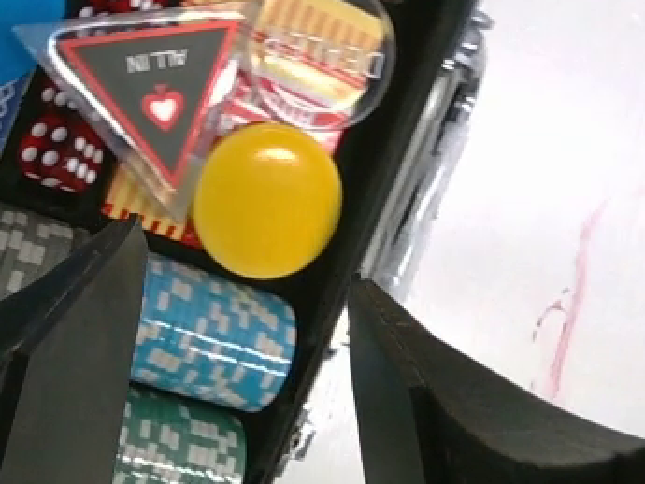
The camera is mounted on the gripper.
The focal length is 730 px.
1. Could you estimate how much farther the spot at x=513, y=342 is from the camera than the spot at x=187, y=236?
3.9 inches
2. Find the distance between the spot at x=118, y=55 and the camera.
7.7 inches
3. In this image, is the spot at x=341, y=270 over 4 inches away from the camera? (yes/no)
Yes
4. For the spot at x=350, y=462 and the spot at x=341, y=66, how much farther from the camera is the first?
2.8 inches
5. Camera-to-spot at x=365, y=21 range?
9.3 inches
